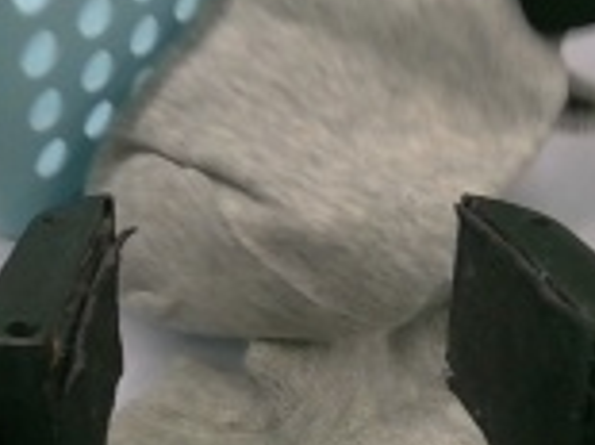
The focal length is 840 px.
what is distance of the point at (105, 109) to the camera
Close to 0.183 m.

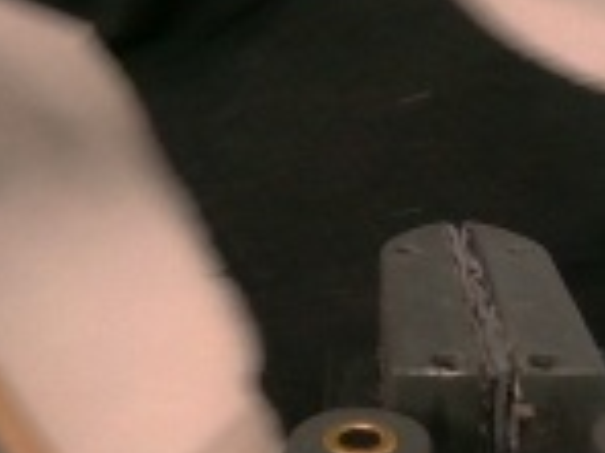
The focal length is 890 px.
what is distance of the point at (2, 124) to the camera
Close to 0.241 m.

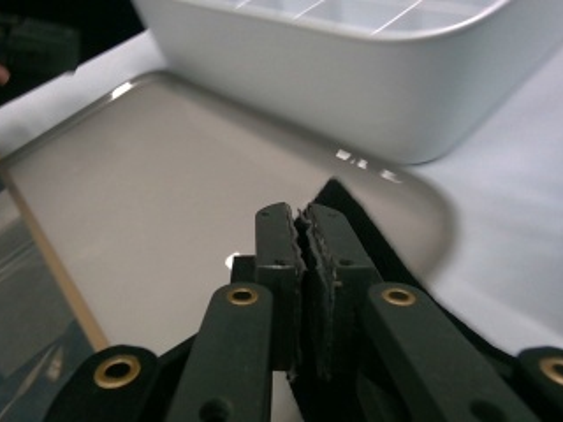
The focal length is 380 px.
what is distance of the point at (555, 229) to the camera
Close to 0.174 m.

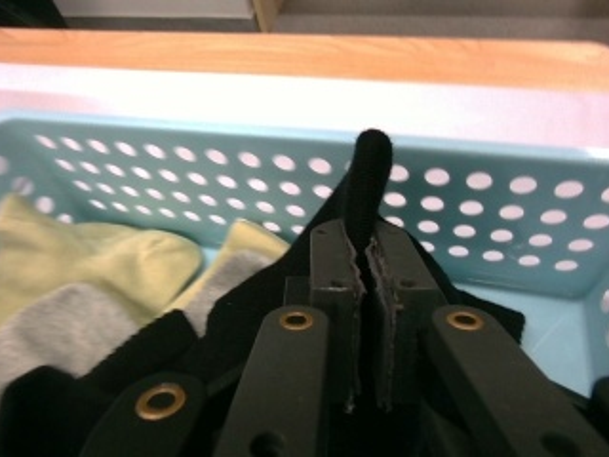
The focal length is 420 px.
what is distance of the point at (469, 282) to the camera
Close to 0.196 m.

